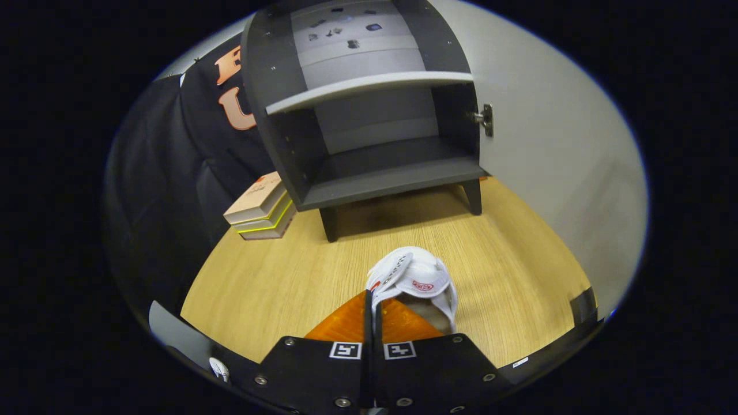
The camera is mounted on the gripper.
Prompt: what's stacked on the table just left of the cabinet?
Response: a stack of books

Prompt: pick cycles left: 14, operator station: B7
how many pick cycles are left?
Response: There are 14 pick cycles left.

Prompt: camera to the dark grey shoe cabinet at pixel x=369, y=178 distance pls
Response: approximately 31.5 cm

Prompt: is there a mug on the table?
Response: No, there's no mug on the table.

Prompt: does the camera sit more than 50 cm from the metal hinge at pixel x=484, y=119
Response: no

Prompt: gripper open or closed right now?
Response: The gripper looks closed, with its fingers together.

